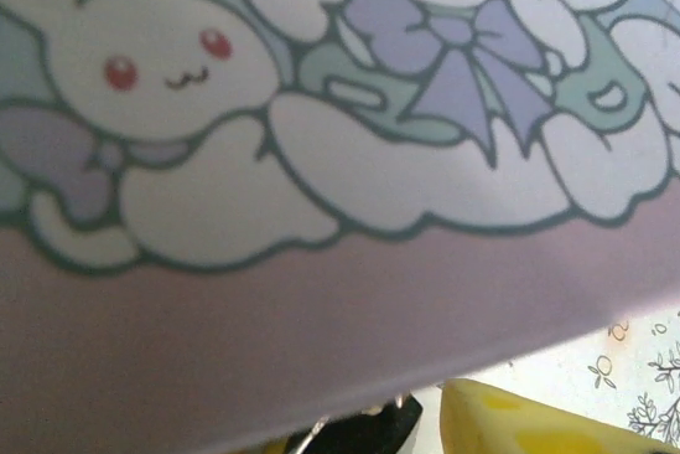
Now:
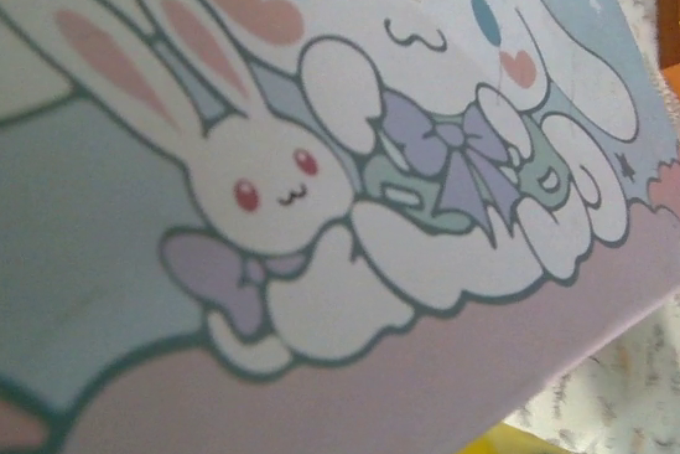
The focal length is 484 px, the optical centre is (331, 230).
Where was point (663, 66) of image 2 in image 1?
out of view
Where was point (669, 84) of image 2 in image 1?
out of view
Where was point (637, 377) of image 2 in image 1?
out of view
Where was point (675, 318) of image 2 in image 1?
out of view
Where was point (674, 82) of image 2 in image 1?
out of view
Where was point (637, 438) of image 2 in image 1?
out of view
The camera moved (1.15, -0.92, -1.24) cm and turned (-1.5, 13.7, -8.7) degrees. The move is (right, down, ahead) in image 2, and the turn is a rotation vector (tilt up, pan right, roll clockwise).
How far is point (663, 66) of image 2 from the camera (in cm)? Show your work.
Match in image 1: out of view, so can't triangulate
Depth ≈ 42.1 cm
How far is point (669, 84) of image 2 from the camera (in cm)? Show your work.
Match in image 1: out of view, so can't triangulate
Depth ≈ 43.4 cm
